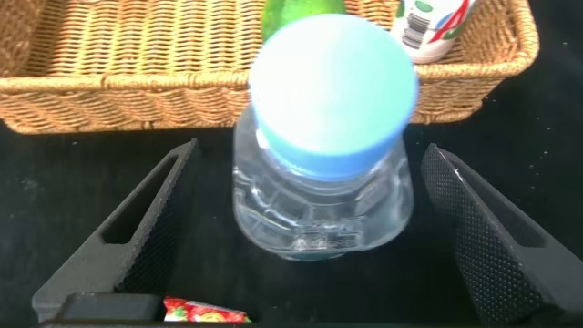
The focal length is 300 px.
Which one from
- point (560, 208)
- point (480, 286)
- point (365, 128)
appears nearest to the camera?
point (365, 128)

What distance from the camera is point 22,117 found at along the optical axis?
221mm

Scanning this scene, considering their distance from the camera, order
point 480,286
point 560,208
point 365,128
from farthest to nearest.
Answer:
point 560,208
point 480,286
point 365,128

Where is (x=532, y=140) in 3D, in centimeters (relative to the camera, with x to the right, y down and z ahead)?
(17.9, -1.9, 21.6)

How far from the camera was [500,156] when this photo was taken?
213 millimetres

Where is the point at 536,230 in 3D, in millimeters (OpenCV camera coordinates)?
(68, 17, 81)

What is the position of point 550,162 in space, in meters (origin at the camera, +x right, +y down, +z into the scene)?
(0.188, -0.003, 0.210)

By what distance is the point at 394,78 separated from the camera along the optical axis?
0.064 meters

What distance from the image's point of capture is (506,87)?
231mm

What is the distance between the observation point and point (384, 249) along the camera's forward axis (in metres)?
0.198

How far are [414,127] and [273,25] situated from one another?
0.127m

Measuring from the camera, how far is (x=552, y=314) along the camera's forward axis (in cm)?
6.4

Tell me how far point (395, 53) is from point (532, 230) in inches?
2.49

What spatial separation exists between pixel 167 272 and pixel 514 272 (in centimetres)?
9.4

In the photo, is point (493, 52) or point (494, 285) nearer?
point (494, 285)

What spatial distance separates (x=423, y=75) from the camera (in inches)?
6.89

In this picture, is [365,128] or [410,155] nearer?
[365,128]

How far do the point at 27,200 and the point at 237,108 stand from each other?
178 mm

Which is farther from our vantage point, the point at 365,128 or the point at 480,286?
the point at 480,286

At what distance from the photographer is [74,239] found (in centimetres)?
21.4

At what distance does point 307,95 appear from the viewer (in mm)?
63

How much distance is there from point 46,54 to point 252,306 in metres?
0.285

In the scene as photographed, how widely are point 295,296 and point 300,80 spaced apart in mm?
165
